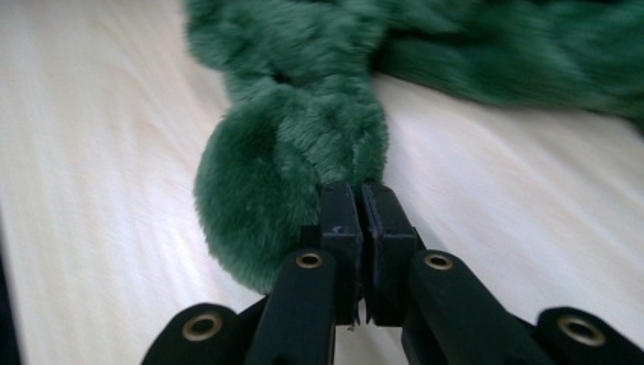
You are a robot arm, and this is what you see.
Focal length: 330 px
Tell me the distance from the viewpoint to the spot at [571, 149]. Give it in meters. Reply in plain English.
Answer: Approximately 0.121m.
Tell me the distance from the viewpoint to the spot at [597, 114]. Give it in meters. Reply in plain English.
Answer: Approximately 0.125m.
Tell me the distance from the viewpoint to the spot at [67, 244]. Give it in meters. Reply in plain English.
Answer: Approximately 0.134m.
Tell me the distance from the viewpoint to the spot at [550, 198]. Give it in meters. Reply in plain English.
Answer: Approximately 0.116m.
